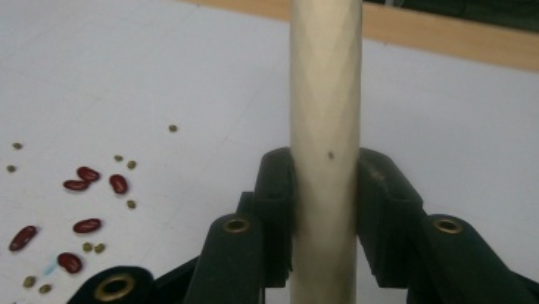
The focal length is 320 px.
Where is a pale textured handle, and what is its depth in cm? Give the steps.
Position in the image: (326, 9)
Edge pixels: (295, 166), (355, 166)
Apparent size = 355 - 295 = 60 px
Physical size: about 1.7 cm
Depth = focal length * physical size / apparent size = 320 * 1.7 / 60 = 9.1 cm
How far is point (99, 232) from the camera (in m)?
0.190
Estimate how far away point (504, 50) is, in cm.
30.4
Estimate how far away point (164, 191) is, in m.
0.207
